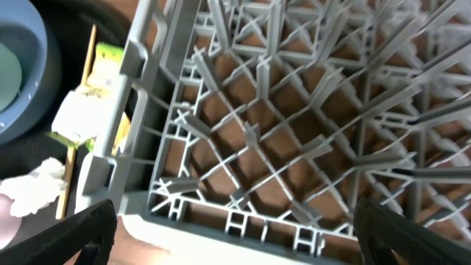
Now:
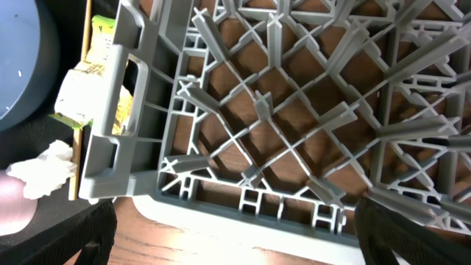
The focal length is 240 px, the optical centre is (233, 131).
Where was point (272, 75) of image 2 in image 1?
[260, 106]
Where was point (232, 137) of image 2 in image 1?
[221, 161]
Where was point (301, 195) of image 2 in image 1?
[284, 218]
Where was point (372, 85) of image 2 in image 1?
[348, 120]
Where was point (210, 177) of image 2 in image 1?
[198, 199]
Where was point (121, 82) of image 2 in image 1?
[123, 107]
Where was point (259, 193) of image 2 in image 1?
[245, 216]
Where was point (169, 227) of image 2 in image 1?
[155, 248]
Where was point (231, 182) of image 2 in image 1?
[218, 205]
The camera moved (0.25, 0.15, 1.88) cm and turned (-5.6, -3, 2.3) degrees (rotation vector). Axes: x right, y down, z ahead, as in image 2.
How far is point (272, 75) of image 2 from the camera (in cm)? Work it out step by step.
Match in image 1: (260, 106)
Lens distortion: small
With the camera's turn undone = (260, 106) rotated by (5.6, 3, -2.3) degrees = (272, 80)
Disparity in y = 80 − 75 = 5 px, too small to triangulate
Depth by eye ≈ 24.4 cm
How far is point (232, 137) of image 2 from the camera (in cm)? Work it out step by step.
Match in image 1: (221, 161)
Lens distortion: small
With the camera's turn undone = (221, 161) rotated by (5.6, 3, -2.3) degrees = (234, 138)
Disparity in x = 234 − 232 = 2 px, too small to triangulate
Depth by eye ≈ 22.4 cm
